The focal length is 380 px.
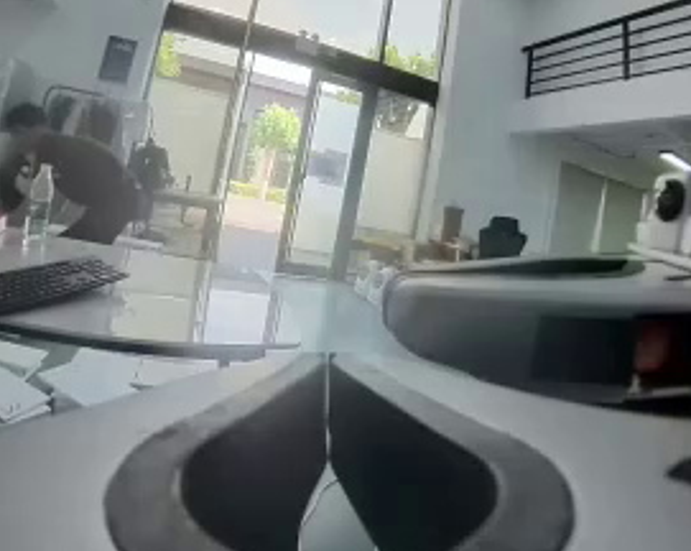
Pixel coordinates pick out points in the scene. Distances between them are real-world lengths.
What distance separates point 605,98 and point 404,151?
8.114 feet

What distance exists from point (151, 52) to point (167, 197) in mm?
1468

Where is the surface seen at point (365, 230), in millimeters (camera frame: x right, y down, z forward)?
(246, -523, 4586)

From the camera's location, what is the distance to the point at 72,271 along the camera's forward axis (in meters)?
0.738

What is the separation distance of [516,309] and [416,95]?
4878 millimetres

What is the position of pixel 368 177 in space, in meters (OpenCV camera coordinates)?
(0.281, -1.146, 4.438)

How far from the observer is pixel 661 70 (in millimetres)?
3066

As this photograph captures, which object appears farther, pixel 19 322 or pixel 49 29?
pixel 49 29

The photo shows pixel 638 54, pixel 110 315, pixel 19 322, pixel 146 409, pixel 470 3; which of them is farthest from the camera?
pixel 470 3

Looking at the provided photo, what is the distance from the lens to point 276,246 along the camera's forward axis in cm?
426.9

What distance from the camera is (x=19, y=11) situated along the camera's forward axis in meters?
2.358

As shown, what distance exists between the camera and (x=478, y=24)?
420.4cm

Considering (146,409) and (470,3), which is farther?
(470,3)

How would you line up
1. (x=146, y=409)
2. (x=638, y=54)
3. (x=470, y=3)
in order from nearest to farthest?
(x=146, y=409) < (x=638, y=54) < (x=470, y=3)

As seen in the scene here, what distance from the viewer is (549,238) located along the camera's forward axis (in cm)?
533.1

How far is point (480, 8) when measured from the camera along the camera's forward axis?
13.694ft

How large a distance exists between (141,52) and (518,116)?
462.9 cm

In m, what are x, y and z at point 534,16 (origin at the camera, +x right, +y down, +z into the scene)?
(2.789, -3.484, 4.322)

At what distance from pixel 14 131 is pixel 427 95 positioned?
4574 mm

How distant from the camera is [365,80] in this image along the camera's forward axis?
13.426ft

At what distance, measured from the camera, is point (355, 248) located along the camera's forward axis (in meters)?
4.572

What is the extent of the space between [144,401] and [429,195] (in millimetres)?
4656

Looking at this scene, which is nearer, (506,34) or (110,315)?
(110,315)
